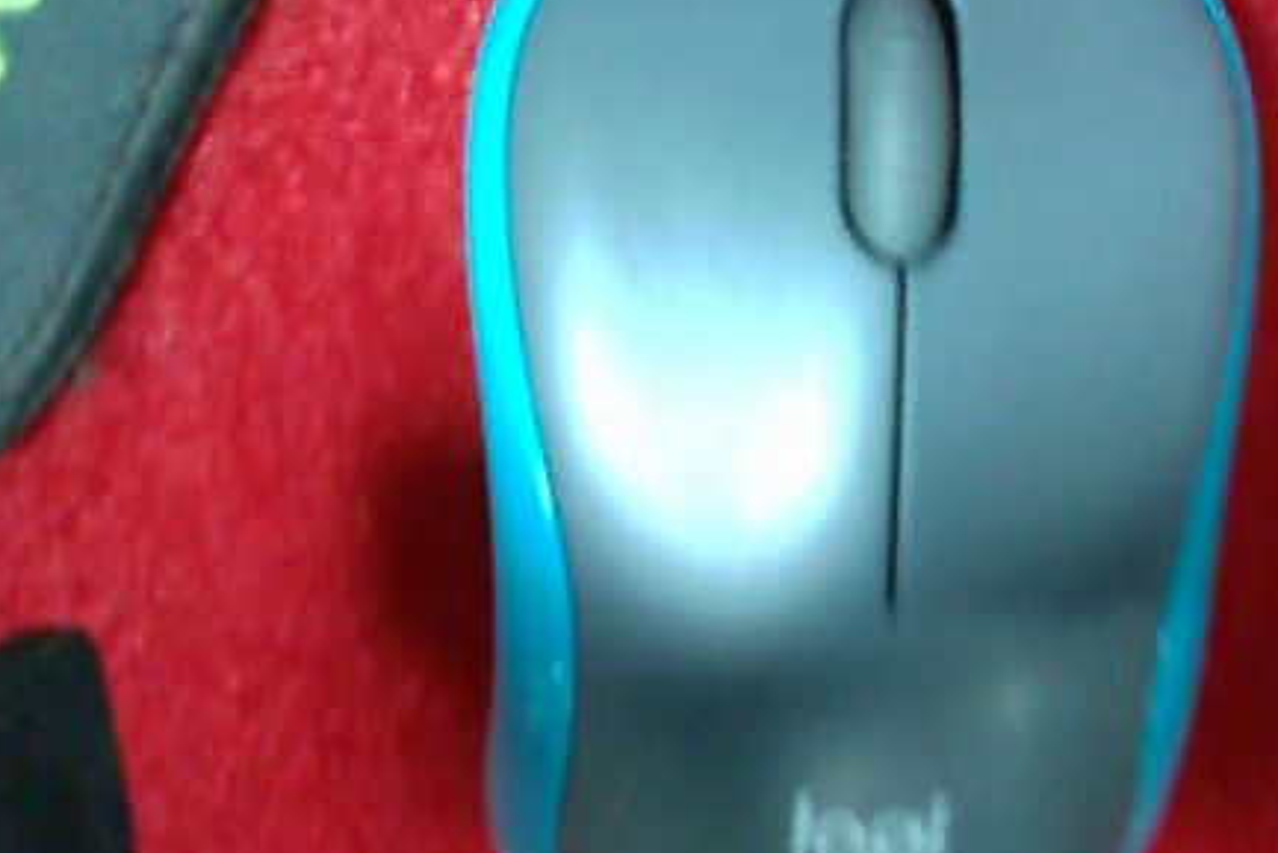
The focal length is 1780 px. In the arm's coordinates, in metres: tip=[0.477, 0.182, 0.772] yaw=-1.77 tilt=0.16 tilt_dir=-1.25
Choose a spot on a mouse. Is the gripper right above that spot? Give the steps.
Mouse: pixel (860, 122)
Going straight down, the gripper lands at: (847, 729)
Gap right in the image ≈ 0.001 m
Gap up in the image ≈ 0.042 m
Image right, in the arm's axes = (cos(yaw), sin(yaw)) = (cos(-1.77), sin(-1.77)) = (-0.198, -0.980)
Image up, in the arm's axes = (-sin(yaw), cos(yaw)) = (0.980, -0.198)
Move = gap right × image right + gap up × image up = 0.001 × (-0.198, -0.980) + 0.042 × (0.980, -0.198) = (0.041, -0.009) m
Goal = tip + move = (0.477, 0.182) + (0.041, -0.009) = (0.518, 0.173) m
Length of the move = √(0.041² + (-0.009)²) = 0.042 m
Lined up (within 0.02 m)? 0.042 ≥ 0.02, so no
